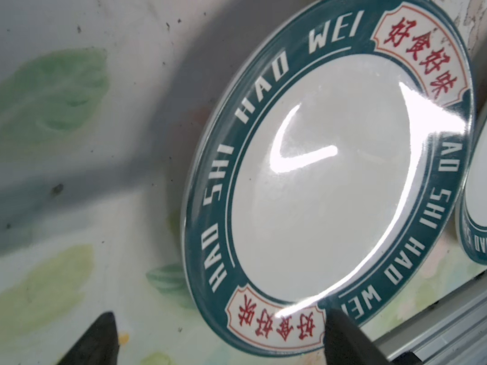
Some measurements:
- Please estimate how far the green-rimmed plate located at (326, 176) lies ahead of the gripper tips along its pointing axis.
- 3.0 inches from the fingertips.
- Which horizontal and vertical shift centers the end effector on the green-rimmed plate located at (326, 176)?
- Translate 2.3 inches right and 0.1 inches up.
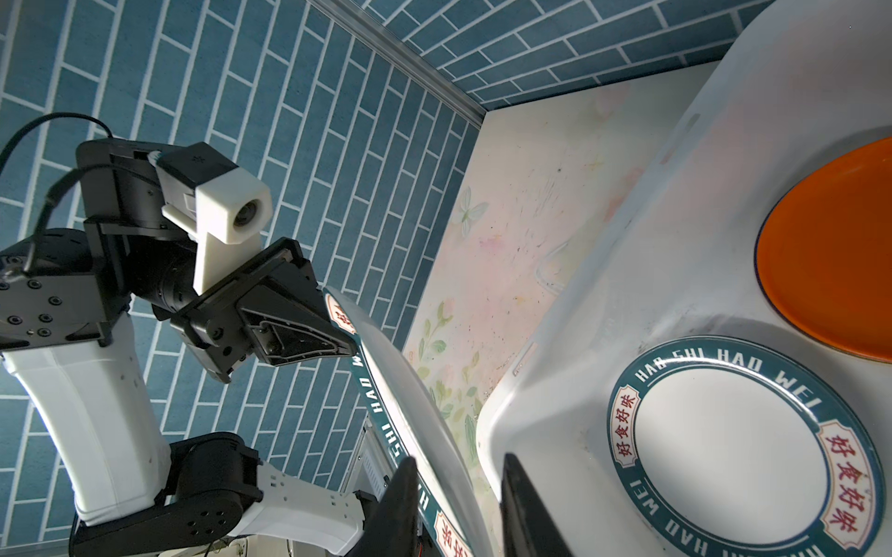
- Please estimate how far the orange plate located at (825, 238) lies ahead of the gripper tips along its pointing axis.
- 6.9 inches from the fingertips.
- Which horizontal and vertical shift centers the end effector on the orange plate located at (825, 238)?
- Translate 11.8 inches right and 0.4 inches up.
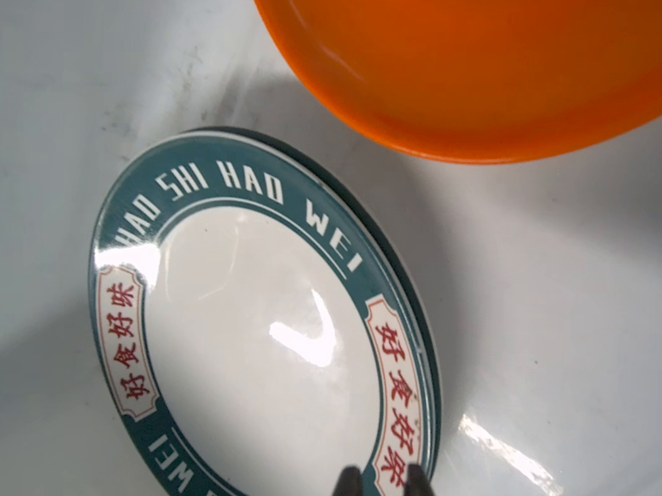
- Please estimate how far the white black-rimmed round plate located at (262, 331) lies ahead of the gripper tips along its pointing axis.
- 3.7 inches from the fingertips.
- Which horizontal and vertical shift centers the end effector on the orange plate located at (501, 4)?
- Translate 1.2 inches right and 3.5 inches up.
